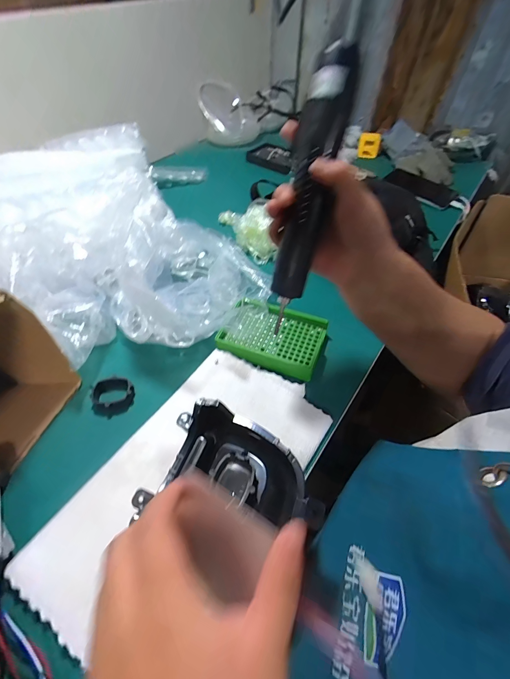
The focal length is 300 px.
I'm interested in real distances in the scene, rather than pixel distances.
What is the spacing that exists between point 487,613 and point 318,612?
0.490ft

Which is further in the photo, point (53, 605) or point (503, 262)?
point (503, 262)

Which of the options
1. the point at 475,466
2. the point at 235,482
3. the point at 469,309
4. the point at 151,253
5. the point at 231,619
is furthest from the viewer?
the point at 151,253

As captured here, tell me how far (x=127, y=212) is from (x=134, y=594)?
0.452 m

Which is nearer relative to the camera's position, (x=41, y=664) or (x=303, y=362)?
(x=41, y=664)

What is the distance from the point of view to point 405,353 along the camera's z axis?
0.333 meters

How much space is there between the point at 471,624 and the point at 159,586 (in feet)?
0.649

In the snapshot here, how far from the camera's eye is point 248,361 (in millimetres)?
412

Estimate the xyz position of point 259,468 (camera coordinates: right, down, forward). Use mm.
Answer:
(5, 126, 294)

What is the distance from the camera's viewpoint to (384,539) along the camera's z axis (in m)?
0.271

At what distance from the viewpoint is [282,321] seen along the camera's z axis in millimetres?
443

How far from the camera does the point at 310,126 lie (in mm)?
254

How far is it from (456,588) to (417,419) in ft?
1.718

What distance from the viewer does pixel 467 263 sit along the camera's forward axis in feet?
2.673

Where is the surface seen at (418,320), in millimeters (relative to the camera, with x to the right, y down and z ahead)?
(163, -19, 300)

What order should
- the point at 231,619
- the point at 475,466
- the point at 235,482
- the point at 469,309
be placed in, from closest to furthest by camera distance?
the point at 231,619 → the point at 475,466 → the point at 235,482 → the point at 469,309

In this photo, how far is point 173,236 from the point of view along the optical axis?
0.456m

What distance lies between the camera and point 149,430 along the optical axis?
35.0 cm

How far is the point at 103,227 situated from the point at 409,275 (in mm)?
387

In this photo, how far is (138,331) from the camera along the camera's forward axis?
0.424 meters

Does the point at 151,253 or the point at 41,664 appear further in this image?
the point at 151,253

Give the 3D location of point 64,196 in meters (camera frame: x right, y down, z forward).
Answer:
(-0.276, -0.207, 0.436)

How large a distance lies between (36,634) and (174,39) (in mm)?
1290
